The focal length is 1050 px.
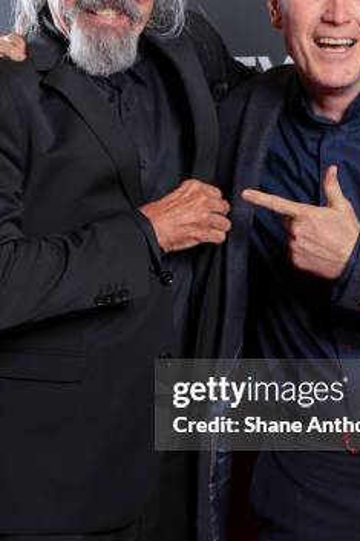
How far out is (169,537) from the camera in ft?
6.70

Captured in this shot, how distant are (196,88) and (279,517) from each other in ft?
2.67

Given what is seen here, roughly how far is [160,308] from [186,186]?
24 centimetres

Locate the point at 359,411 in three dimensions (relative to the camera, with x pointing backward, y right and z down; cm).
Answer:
(-177, 30, 24)

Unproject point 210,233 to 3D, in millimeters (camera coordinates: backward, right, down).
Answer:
(-1838, 54, -64)

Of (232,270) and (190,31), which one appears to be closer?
(232,270)

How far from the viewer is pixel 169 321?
198 centimetres

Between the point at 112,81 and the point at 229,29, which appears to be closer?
the point at 112,81

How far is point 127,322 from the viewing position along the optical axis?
1.92 m

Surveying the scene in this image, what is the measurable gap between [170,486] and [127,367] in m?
0.27

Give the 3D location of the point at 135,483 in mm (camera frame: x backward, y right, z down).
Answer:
(-1954, -81, 392)

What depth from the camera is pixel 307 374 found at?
1829mm

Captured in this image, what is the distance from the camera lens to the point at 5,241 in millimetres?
1745

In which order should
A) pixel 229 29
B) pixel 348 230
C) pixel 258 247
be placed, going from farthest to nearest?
pixel 229 29 → pixel 258 247 → pixel 348 230

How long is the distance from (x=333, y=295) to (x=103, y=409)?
51 centimetres

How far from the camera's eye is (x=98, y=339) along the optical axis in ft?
6.24

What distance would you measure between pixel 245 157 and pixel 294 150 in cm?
9

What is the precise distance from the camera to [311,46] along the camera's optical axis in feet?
5.94

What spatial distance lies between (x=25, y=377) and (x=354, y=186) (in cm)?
67

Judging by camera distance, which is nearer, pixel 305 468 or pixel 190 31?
pixel 305 468

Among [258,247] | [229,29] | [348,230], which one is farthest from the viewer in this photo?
[229,29]

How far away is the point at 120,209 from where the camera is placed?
75.8 inches

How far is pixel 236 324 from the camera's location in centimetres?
188
